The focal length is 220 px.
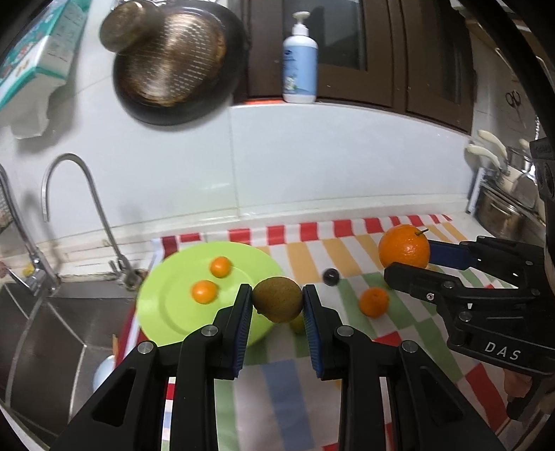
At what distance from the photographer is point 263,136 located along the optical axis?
0.35 meters

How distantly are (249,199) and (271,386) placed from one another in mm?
312

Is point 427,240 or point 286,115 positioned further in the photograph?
point 286,115

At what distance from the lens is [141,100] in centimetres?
23.9

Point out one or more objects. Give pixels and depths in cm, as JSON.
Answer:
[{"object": "kiwi", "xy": [277, 298], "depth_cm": 10.8}]

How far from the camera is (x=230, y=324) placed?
8.2 centimetres

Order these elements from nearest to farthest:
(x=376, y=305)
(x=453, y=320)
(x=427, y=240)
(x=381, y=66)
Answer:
(x=453, y=320)
(x=427, y=240)
(x=376, y=305)
(x=381, y=66)

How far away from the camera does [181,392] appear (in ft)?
0.14

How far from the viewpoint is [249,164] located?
1.207 ft

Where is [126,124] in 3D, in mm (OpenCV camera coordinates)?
(-259, -178, 278)

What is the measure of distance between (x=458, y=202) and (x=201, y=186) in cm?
71.6

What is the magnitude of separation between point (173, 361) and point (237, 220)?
34.7 cm

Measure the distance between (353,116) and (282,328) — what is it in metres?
0.37

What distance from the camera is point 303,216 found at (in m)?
0.42

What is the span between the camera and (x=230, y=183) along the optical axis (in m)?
0.38

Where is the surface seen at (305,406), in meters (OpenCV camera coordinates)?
(0.028, 0.181, 0.161)

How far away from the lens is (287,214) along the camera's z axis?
0.42 m
